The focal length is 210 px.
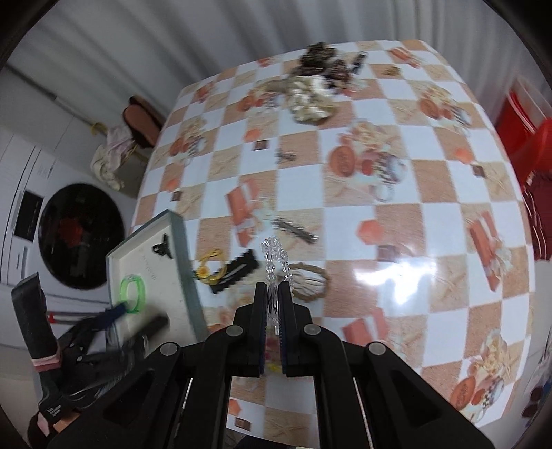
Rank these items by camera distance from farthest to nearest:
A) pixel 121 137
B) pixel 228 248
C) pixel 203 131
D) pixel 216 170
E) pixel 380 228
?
1. pixel 121 137
2. pixel 203 131
3. pixel 216 170
4. pixel 228 248
5. pixel 380 228

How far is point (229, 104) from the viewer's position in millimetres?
390

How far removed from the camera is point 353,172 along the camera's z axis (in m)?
0.26

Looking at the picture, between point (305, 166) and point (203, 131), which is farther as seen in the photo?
point (203, 131)

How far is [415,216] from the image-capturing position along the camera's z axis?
0.700ft

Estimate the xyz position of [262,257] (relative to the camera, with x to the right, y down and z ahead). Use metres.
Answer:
(-0.010, 0.028, 0.272)

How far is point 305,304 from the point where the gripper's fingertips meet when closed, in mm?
122

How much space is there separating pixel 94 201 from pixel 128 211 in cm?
22.2

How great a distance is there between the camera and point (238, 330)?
7.5 centimetres

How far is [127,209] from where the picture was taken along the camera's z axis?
949mm

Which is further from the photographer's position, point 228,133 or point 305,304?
point 228,133

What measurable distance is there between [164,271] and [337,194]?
29.1cm

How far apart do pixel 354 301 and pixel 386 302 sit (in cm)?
3.8

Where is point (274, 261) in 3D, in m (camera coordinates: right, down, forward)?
(0.003, 0.017, 0.144)

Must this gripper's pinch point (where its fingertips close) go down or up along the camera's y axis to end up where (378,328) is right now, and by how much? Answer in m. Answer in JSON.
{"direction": "down", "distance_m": 0.067}

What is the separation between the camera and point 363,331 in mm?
204

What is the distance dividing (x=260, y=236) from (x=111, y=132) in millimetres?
934

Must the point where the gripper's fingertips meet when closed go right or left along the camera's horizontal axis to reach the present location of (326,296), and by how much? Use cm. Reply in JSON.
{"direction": "right", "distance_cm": 6.4}

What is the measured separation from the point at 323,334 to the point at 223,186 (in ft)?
0.97

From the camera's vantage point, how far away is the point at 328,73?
0.30 metres

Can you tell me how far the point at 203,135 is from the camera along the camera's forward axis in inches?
15.19

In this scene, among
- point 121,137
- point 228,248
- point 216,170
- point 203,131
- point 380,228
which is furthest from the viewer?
point 121,137

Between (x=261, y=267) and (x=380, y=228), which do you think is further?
(x=261, y=267)

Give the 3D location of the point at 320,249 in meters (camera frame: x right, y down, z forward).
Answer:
(0.060, 0.016, 0.248)

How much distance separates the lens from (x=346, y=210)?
0.25 meters

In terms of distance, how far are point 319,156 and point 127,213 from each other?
1.07m

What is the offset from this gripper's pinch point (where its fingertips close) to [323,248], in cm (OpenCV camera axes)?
(6.2, -2.2, 11.7)
